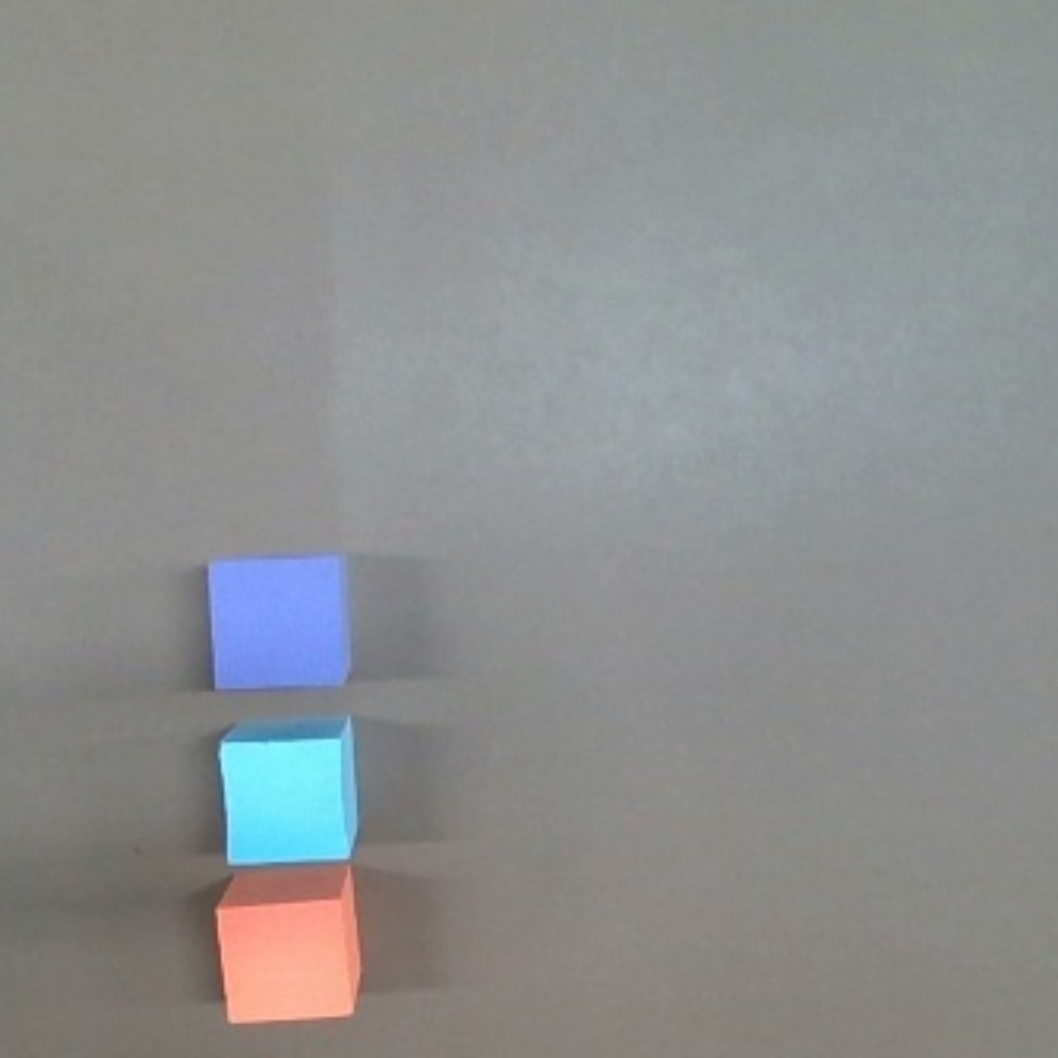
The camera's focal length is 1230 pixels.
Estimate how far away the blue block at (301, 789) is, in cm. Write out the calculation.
Actual span ≈ 6.1 cm
Endpoints: (226, 794), (355, 787)
Span in the image = sqrt((355 - 226)^2 + (794 - 787)^2) = 129 px
Distance from the camera = focal length * actual span / span in the image = 1230 * 6.1 / 129 = 58.2 cm
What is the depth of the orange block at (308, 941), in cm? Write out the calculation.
Actual span ≈ 6.6 cm
Endpoints: (222, 946), (358, 939)
Span in the image = sqrt((358 - 222)^2 + (946 - 939)^2) = 136 px
Distance from the camera = focal length * actual span / span in the image = 1230 * 6.6 / 136 = 59.7 cm
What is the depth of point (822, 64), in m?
0.57
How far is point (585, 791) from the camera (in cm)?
64.2
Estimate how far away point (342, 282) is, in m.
0.60
